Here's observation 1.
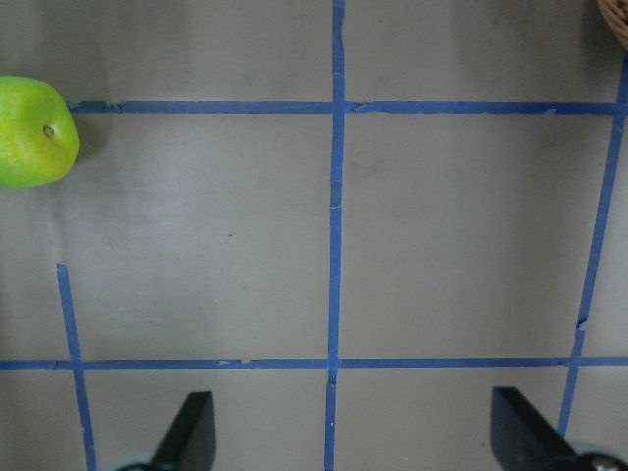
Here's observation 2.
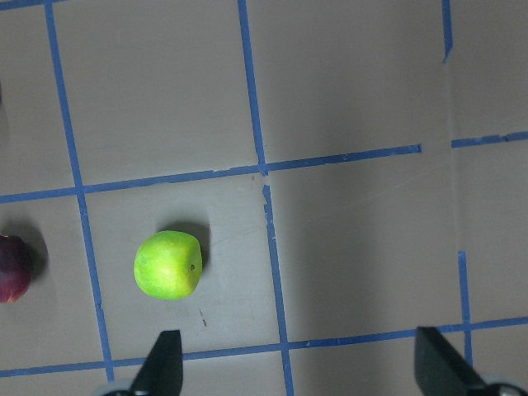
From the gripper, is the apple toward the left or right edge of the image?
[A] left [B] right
[A] left
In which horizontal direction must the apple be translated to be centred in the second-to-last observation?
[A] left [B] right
[B] right
